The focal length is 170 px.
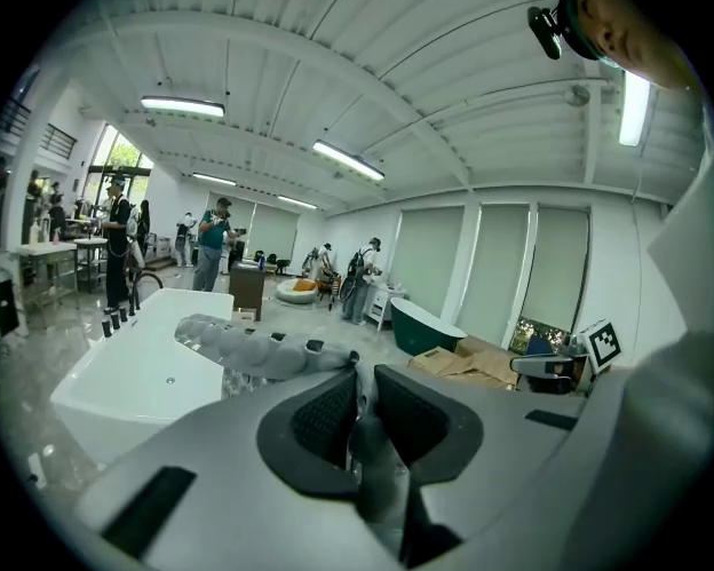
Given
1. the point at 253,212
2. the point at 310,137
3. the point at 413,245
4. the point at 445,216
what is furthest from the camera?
the point at 253,212

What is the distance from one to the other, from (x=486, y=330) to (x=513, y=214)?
187.7cm

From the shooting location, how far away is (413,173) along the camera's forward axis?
2.744 meters

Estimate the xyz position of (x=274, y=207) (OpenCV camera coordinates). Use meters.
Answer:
(-2.442, -2.279, 4.559)

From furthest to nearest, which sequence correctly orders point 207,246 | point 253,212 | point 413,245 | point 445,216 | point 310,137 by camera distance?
point 253,212 > point 413,245 > point 445,216 > point 310,137 > point 207,246

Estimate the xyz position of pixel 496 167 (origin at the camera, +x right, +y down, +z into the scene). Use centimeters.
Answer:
(209.1, -178.1, 186.1)

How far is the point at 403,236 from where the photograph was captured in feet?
11.949

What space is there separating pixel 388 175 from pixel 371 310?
2.723m

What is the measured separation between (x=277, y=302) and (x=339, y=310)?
1.360 meters

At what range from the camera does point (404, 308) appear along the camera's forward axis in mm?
2584

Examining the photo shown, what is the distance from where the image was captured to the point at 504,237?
2.151 m

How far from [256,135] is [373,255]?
3.001 meters

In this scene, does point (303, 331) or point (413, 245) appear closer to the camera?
point (303, 331)

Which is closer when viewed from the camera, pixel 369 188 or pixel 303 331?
pixel 303 331

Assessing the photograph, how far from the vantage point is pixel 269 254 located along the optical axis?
4.885 metres

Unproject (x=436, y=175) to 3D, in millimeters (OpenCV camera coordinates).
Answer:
(1413, -1965, 2609)

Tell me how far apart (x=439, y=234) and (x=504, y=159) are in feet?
5.413

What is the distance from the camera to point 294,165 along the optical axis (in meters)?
3.214

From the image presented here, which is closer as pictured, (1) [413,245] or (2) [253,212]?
(1) [413,245]

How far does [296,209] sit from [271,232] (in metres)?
1.032

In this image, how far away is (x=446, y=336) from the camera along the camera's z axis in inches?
72.52

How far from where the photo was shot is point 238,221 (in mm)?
4346

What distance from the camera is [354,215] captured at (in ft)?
16.237
